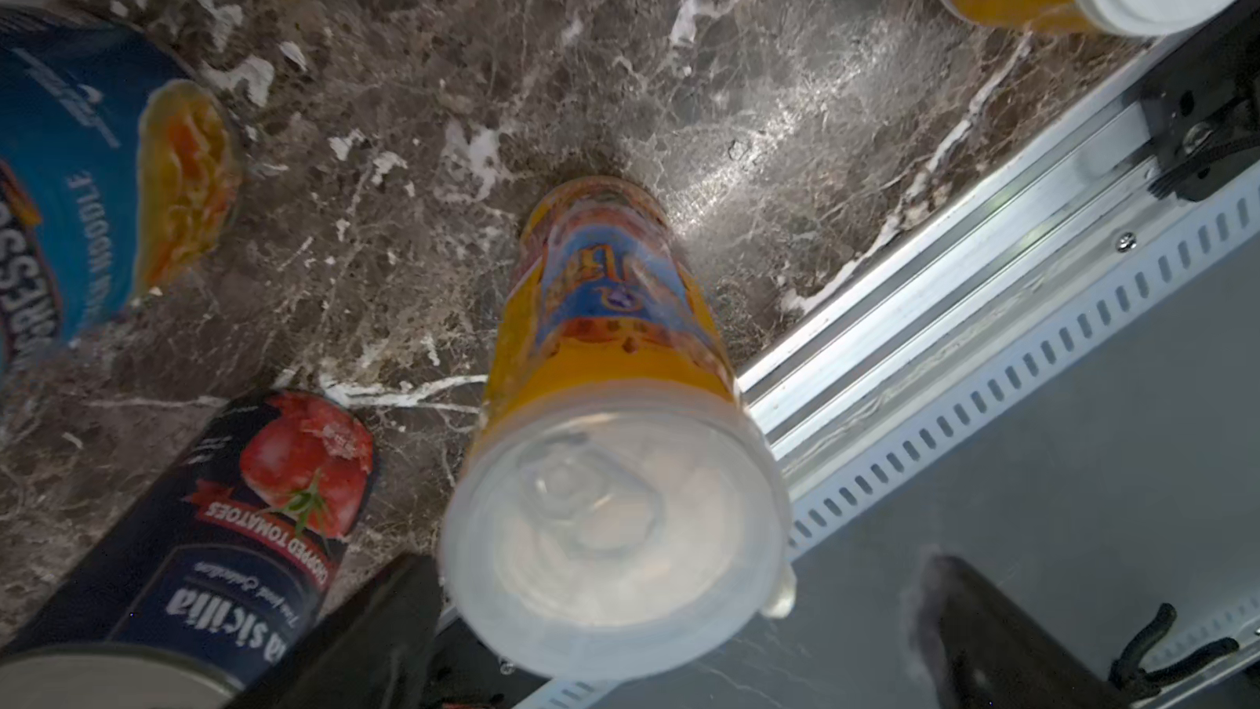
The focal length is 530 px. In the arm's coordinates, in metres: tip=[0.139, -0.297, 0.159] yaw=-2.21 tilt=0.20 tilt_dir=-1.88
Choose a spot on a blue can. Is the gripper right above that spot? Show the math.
Blue can: at (91, 169)
Going straight down, the gripper lands at: (671, 546)
Offset right in the image ~ -0.129 m
Offset up in the image ~ 0.058 m
Image right, in the arm's axes = (cos(yaw), sin(yaw)) = (cos(-2.21), sin(-2.21)) = (-0.597, -0.803)
Image up, in the arm's axes = (-sin(yaw), cos(yaw)) = (0.803, -0.597)
Move = offset right * image right + offset up * image up = -0.129 * (-0.597, -0.803) + 0.058 * (0.803, -0.597) = (0.124, 0.069) m
Goal = tip + move = (0.139, -0.297) + (0.124, 0.069) = (0.263, -0.228) m
Distance to move = sqrt(0.124**2 + 0.069**2) = 0.142 m
Lined up (within 0.02 m)? 0.142 >= 0.02, so no
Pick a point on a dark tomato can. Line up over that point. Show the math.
Dark tomato can: at (190, 601)
Going straight down, the gripper lands at: (671, 546)
Offset right in the image ~ -0.134 m
Offset up in the image ~ -0.057 m
Image right, in the arm's axes = (cos(yaw), sin(yaw)) = (cos(-2.21), sin(-2.21)) = (-0.597, -0.803)
Image up, in the arm's axes = (-sin(yaw), cos(yaw)) = (0.803, -0.597)
Move = offset right * image right + offset up * image up = -0.134 * (-0.597, -0.803) + (-0.057) * (0.803, -0.597) = (0.034, 0.142) m
Goal = tip + move = (0.139, -0.297) + (0.034, 0.142) = (0.173, -0.155) m
Distance to move = sqrt(0.034**2 + 0.142**2) = 0.146 m
Lined up before the move (within 0.02 m)? 0.146 >= 0.02, so no
